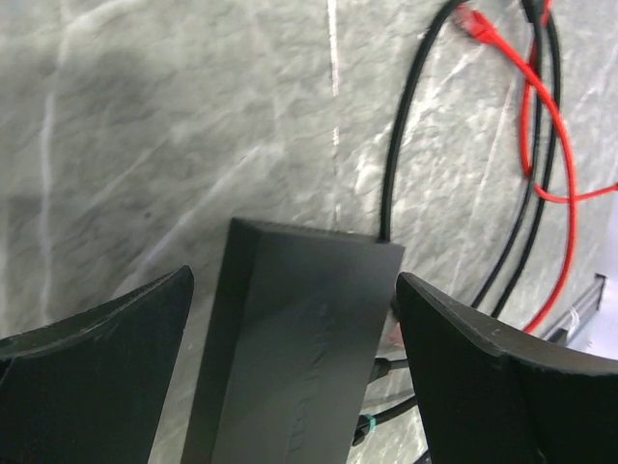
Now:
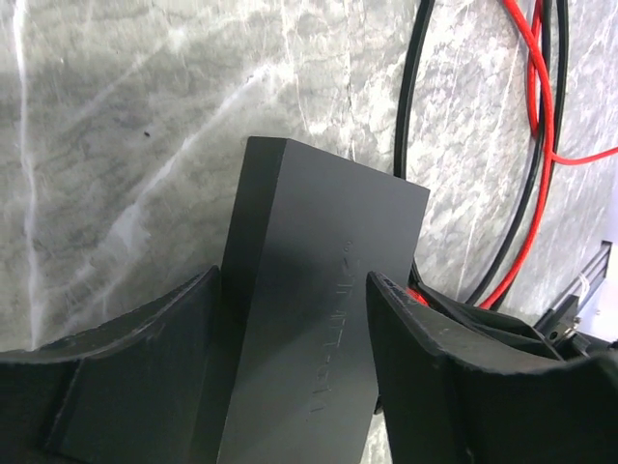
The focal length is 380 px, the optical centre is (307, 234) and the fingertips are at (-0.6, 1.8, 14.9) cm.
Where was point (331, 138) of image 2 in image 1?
[317, 204]
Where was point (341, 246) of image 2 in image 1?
[316, 309]
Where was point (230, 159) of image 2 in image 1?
[221, 229]
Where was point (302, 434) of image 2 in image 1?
out of view
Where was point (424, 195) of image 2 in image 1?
[399, 254]
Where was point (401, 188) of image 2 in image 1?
[376, 251]
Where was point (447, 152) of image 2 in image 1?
[431, 206]
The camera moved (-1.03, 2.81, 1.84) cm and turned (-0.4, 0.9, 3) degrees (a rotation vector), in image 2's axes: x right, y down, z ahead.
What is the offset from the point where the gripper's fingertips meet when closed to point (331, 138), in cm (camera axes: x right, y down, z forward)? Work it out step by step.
Match in image 1: (317, 204)
Lens distortion: small
With the camera's turn undone = (317, 204) rotated by (0.4, -0.9, -3) degrees = (309, 201)
Disparity in y = 201 - 138 = 63 px
Pixels from centre = 201 - 234 = -33 px
Depth = (focal length * move down - pixels from centre * move ahead) / disparity = (380 * 2.81 - (-33) * 1.84) / 63 = (1067.8 - (-60.72)) / 63 = 1128.52 / 63 = 17.9 cm
Right of the camera = (x - centre x) * depth / focal length = (331 - 307) * 17.9 / 380 = 1.1 cm
Down from the camera = (y - centre y) * depth / focal length = (138 - 234) * 17.9 / 380 = -4.5 cm
Offset = (right, down, depth) - fingertips = (1.1, -4.5, 17.9) - (-0.6, 1.8, 14.9) = (1.7, -6.3, 3.0) cm
Would the fingertips close on that exact spot? no
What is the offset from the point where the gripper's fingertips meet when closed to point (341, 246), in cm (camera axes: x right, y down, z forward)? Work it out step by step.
Match in image 1: (316, 309)
Lens distortion: small
With the camera's turn undone = (316, 309) rotated by (0.4, -0.9, -3) degrees = (314, 306)
Disparity in y = 306 - 246 = 60 px
Pixels from centre = 306 - 234 = 72 px
Depth = (focal length * move down - pixels from centre * move ahead) / disparity = (380 * 2.81 - 72 * 1.84) / 60 = (1067.8 - 132.48) / 60 = 935.32 / 60 = 15.6 cm
Right of the camera = (x - centre x) * depth / focal length = (341 - 307) * 15.6 / 380 = 1.4 cm
Down from the camera = (y - centre y) * depth / focal length = (246 - 234) * 15.6 / 380 = 0.5 cm
Offset = (right, down, depth) - fingertips = (1.4, 0.5, 15.6) - (-0.6, 1.8, 14.9) = (2.0, -1.3, 0.7) cm
Would the fingertips close on that exact spot? maybe
